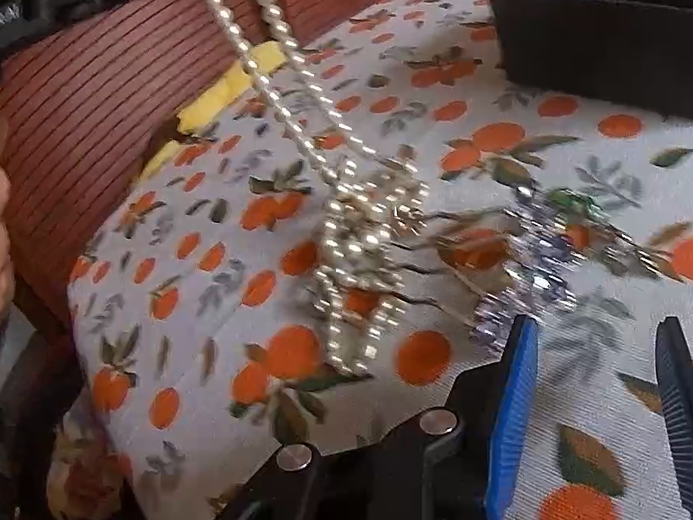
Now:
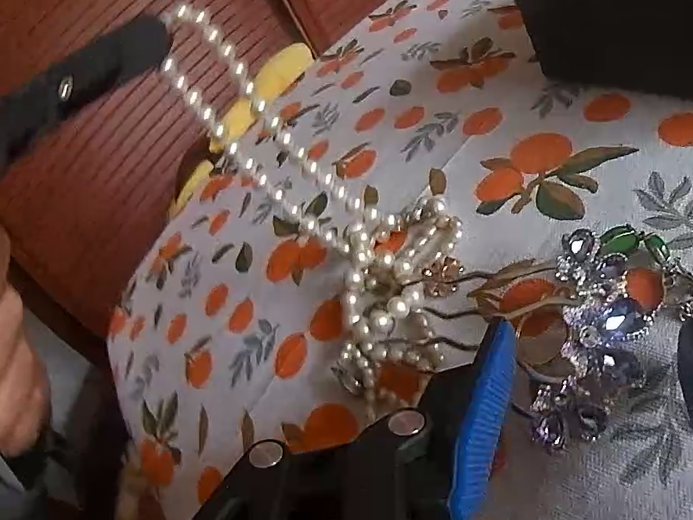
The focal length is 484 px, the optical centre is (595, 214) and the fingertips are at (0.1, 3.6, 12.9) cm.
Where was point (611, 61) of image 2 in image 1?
[567, 67]
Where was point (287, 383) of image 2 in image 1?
[254, 310]
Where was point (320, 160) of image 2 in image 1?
[302, 130]
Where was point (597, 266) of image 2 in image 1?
[539, 217]
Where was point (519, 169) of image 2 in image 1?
[478, 148]
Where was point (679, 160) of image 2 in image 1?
[613, 148]
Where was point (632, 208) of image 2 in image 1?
[571, 180]
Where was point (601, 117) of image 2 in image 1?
[552, 113]
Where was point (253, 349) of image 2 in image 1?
[222, 284]
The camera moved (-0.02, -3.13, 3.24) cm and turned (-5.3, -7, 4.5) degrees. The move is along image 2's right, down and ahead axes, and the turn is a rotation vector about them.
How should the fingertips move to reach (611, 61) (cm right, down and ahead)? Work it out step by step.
Match in image 1: (567, 67)
Lens distortion: small
Corrected for the turn = (567, 67) rotated by (5.3, 7, -4.5) degrees = (613, 17)
Shift in y = 17 - 61 = -44 px
Pixels from centre = 17 - 214 = -197 px
Depth = (focal length × move down - pixels from centre × move ahead) / shift = (484 × (-3.13) - (-197) × 3.24) / (-44) = (-1514.92 - (-638.28)) / (-44) = -876.64 / (-44) = 19.9 cm
Right of the camera ≈ 0.6 cm
Down from the camera ≈ -6.5 cm
From the fingertips = (right, down, depth) - fingertips = (0.6, -6.5, 19.9) - (0.1, 3.6, 12.9) = (0.5, -10.1, 7.0) cm
If I closed now, would that point be between the fingertips? no
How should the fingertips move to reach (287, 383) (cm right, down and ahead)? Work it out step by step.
Match in image 1: (254, 310)
Lens distortion: too large to triangulate
Depth ≈ 15.4 cm
Right of the camera ≈ -12.2 cm
Down from the camera ≈ 6.7 cm
From the fingertips = (right, down, depth) - fingertips = (-12.2, 6.7, 15.4) - (0.1, 3.6, 12.9) = (-12.3, 3.1, 2.5) cm
If I closed now, would that point be between the fingertips? no
